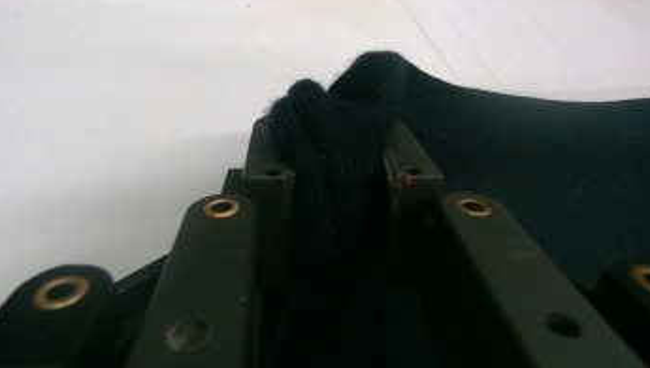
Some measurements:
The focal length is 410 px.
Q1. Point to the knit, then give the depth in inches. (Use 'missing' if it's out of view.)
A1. (x=332, y=150), 4 inches

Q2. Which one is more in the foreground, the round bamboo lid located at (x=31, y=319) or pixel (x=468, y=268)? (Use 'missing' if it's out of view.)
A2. missing

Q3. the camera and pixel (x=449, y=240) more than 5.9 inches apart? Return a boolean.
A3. False

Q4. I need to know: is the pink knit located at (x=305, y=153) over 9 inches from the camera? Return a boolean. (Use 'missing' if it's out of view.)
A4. missing

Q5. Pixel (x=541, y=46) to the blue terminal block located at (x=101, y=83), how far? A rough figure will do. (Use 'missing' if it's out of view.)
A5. missing

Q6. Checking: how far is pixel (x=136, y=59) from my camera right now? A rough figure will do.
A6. 7 inches, roughly.

